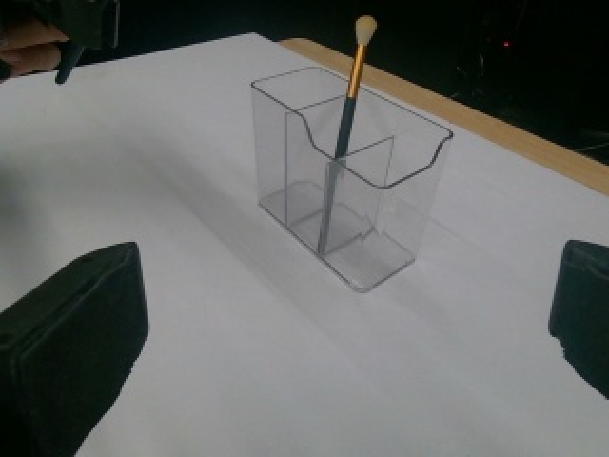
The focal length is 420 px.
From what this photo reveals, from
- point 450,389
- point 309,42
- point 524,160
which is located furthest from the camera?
point 309,42

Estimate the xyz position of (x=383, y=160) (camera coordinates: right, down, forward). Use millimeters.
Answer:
(53, -45, 277)

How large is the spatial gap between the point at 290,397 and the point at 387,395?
5.3cm

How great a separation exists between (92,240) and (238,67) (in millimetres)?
365

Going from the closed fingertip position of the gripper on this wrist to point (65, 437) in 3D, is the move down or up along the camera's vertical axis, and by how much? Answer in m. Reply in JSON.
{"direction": "down", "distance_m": 0.024}

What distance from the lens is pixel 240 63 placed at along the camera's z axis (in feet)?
1.925

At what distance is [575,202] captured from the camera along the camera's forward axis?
0.365 metres

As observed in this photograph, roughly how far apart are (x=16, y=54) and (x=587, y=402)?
0.401 meters

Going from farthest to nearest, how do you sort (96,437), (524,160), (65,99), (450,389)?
(65,99), (524,160), (450,389), (96,437)

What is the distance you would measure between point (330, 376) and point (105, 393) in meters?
0.176

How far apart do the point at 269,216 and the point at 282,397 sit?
0.501ft

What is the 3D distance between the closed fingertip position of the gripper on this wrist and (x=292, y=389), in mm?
139

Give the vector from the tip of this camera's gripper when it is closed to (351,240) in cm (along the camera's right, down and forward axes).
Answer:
(1.9, 0.1, 14.5)

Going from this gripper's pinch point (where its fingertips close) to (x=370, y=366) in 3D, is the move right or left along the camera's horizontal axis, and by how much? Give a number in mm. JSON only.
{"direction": "right", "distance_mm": 27}

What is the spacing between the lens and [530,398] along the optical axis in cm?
22.5

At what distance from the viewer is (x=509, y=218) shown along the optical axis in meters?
0.346

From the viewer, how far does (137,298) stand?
0.081 metres

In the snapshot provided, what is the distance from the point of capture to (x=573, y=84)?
1.473 m

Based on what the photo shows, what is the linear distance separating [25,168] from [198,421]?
0.295 metres

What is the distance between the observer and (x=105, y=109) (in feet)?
1.522

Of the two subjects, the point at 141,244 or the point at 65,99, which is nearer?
the point at 141,244

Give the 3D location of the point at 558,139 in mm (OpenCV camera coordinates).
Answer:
(995, -347, 1597)

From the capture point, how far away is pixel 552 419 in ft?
0.709

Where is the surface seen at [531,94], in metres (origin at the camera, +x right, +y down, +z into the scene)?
(0.972, -0.574, 1.745)

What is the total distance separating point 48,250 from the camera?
296 millimetres

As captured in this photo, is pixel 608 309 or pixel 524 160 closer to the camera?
pixel 608 309

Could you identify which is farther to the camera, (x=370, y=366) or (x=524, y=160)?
(x=524, y=160)
